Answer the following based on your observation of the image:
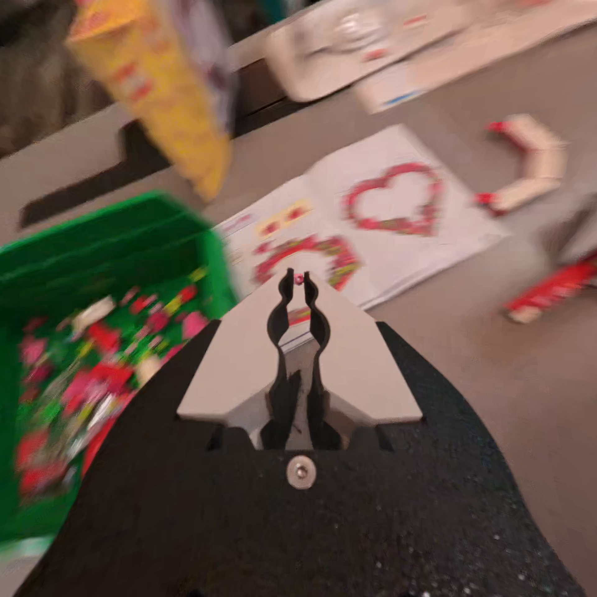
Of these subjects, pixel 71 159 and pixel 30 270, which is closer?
pixel 30 270

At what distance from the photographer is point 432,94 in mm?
284

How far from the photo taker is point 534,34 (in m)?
0.28

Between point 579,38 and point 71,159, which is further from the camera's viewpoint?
point 71,159

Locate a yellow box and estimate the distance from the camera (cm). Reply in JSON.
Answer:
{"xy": [155, 87], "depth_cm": 21.2}

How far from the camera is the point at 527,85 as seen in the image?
0.26 meters

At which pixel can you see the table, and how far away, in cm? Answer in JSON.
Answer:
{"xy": [484, 355], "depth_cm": 20.1}

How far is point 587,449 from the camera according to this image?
0.563 feet

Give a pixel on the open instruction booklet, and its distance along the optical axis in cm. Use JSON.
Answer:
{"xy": [387, 226], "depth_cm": 24.6}

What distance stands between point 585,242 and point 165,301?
37.8cm

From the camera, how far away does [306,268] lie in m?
0.25

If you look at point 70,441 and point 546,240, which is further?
point 70,441

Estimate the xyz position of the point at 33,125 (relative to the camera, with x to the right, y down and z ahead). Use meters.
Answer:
(-2.063, -1.347, 1.949)

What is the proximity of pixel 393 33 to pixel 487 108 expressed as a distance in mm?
165

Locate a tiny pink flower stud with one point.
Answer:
(299,279)

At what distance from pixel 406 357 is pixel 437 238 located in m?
0.20

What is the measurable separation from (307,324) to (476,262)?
0.16m

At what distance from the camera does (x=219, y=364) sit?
7.8 centimetres

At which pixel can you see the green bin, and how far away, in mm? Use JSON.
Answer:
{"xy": [106, 245], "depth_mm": 220}

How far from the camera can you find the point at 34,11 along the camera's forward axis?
8.479ft

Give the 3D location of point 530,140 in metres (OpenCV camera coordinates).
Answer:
(0.216, -0.147, 0.233)

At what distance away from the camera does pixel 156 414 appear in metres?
0.06
